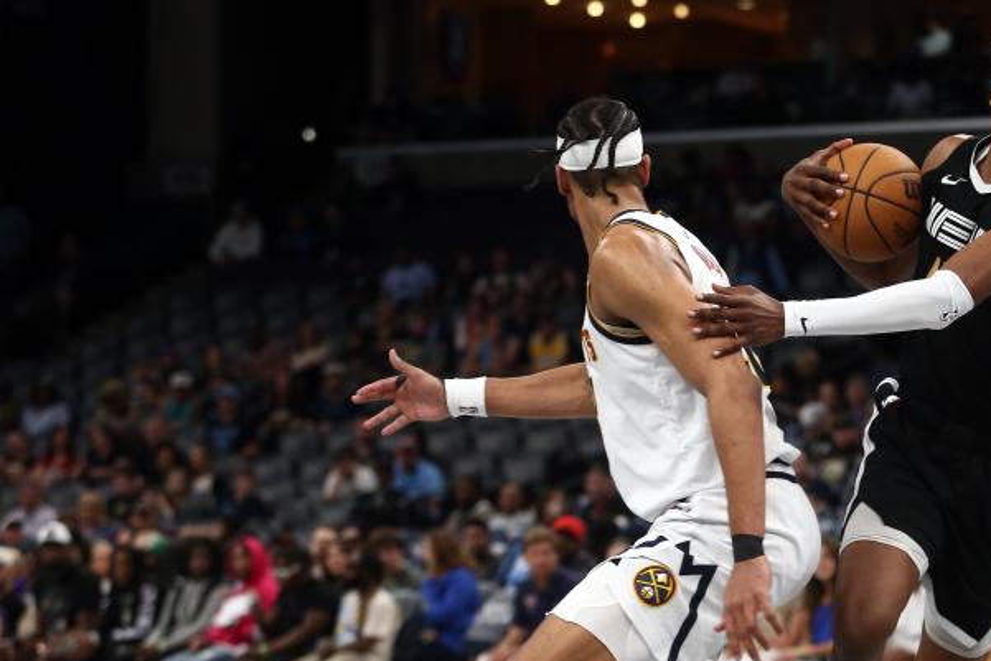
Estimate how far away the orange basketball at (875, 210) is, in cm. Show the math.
Edge pixels: (868, 142), (868, 264)
Real size: about 30.0 cm
Size in pixels = 264 - 142 = 122 px
Focal length: about 2300 px
Distance from the camera = focal length * real size / size in pixels = 2300 * 30.0 / 122 = 565.6 cm
